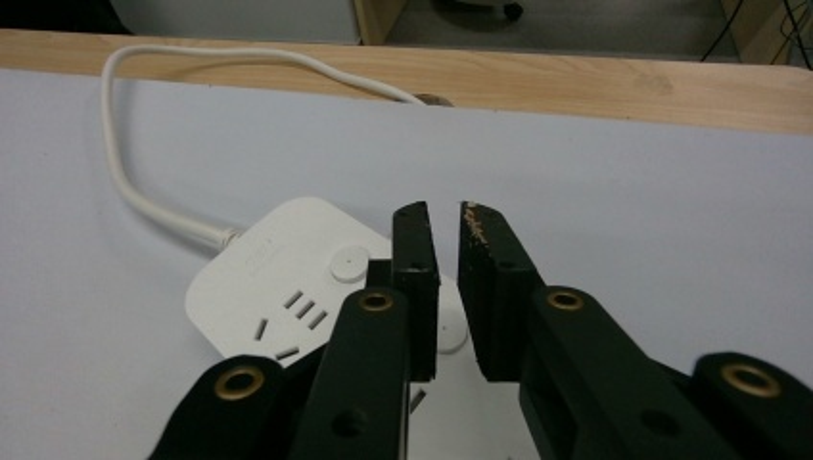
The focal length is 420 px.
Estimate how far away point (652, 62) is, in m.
0.292
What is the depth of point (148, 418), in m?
0.154
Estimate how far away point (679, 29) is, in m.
1.383
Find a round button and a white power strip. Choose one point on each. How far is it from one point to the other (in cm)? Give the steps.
Round button: pixel (348, 263), depth ≈ 14.8 cm
White power strip: pixel (267, 294), depth ≈ 14.5 cm
Gap across the image ≈ 3.0 cm
Depth gap = 14.8 - 14.5 = 0.3 cm
Straight-line distance = √(gap across the image² + depth gap²) = √(3.0² + 0.3²) = 3.0 cm
